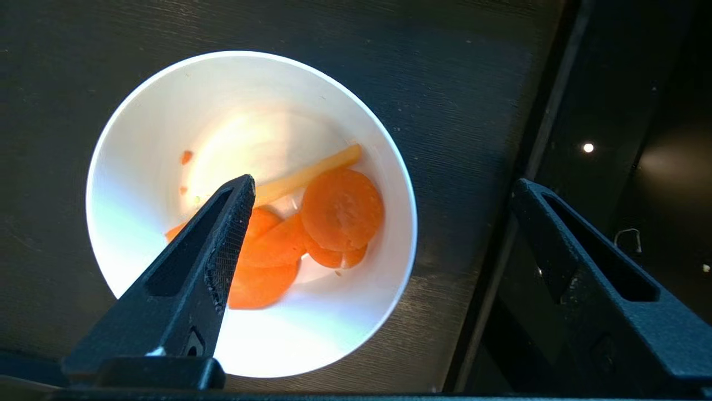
How far off is the dish near (166, 139) from whoever took this picture?
Answer:
14.7 cm.
The point at (181, 136) or the point at (435, 311): which one is nearer the camera?
Answer:
The point at (181, 136).
What's nearer the camera in this picture, the point at (143, 347) or the pale strip near (312, 172)?
Answer:
The point at (143, 347).
Give me the depth of the point at (332, 25).
Answer:
15.6 cm.
Between the pale strip near (312, 172) and the dish near (166, 139), what's the distance?
Answer:
6.1 cm.
What's the distance to the point at (649, 164) from the camera position?
Answer:
16.3 cm.
